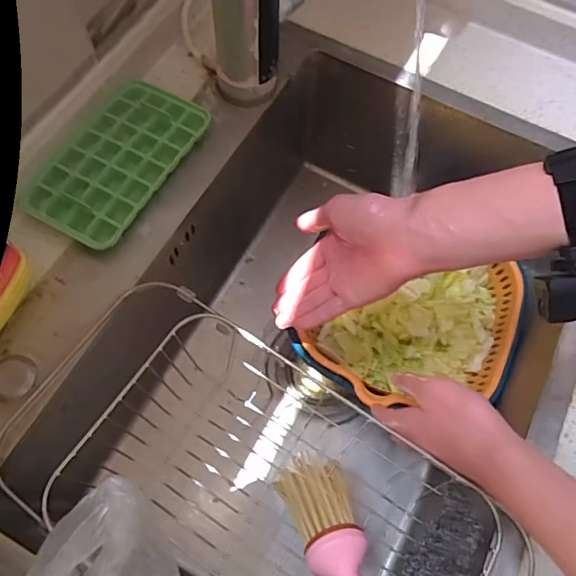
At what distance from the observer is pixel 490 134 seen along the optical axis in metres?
0.55

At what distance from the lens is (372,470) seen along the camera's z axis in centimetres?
57.3

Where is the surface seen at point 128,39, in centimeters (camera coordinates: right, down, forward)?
(-16.2, -25.1, 50.4)

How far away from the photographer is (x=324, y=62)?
22.61 inches

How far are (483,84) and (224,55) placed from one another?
293 millimetres

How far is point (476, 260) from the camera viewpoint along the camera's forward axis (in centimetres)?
35.1

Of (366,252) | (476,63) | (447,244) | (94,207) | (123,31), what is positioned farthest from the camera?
(476,63)

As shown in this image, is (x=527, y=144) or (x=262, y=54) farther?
(x=527, y=144)

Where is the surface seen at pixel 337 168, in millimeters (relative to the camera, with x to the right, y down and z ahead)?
(71, -172, 717)

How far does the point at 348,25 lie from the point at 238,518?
0.55 metres

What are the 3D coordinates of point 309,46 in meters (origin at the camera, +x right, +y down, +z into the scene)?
(0.024, -0.276, 0.571)

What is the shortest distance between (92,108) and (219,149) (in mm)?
128

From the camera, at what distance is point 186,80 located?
543 mm

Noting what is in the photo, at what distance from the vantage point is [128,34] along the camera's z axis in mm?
503

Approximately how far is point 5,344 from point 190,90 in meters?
0.32

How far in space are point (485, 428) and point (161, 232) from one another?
0.32 m

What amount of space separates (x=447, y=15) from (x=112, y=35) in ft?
1.27

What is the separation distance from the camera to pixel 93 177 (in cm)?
46.9

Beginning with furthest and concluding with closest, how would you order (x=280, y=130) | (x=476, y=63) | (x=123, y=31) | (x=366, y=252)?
(x=280, y=130) > (x=476, y=63) > (x=123, y=31) > (x=366, y=252)

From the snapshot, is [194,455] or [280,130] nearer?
[194,455]

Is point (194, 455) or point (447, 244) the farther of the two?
point (194, 455)

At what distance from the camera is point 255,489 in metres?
0.46

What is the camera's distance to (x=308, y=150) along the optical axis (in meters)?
0.70
